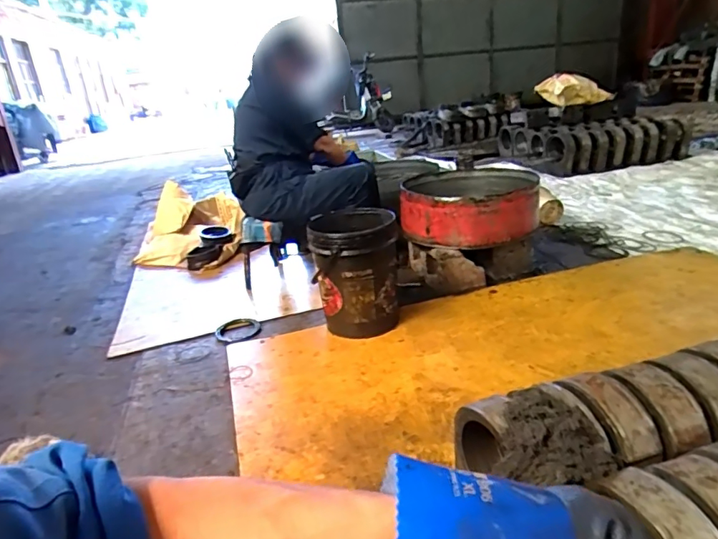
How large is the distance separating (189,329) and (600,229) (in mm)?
2145

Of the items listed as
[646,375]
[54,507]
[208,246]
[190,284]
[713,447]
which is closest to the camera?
[54,507]

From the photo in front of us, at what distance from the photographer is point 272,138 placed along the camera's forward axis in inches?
83.93

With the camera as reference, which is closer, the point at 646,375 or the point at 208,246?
the point at 646,375

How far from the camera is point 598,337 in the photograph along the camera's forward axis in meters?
1.615

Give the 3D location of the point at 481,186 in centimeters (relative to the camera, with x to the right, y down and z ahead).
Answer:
(59.9, -40.5, 243.0)

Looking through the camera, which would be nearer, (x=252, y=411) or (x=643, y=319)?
(x=252, y=411)

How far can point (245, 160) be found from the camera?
2.185 m

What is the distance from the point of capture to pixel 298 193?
6.971 ft

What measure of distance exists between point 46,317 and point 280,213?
1.242 m

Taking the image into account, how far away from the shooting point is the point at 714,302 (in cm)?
173.8

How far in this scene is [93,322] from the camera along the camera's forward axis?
7.305ft

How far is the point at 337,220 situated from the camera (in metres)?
1.835

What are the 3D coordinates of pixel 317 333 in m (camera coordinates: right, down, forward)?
(-0.157, 0.242, 1.875)

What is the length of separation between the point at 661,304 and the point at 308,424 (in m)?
1.328

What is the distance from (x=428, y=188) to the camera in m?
2.486

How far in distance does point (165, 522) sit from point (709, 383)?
1.007m

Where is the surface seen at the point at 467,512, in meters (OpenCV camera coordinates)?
(0.072, 0.161, 0.329)

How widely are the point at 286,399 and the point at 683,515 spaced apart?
1.018 metres

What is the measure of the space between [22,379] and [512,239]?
198.7cm

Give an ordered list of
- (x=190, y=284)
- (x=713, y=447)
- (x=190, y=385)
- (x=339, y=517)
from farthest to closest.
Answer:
1. (x=190, y=284)
2. (x=190, y=385)
3. (x=713, y=447)
4. (x=339, y=517)

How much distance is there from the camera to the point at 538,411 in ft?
2.733

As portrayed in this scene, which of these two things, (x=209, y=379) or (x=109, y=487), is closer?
(x=109, y=487)
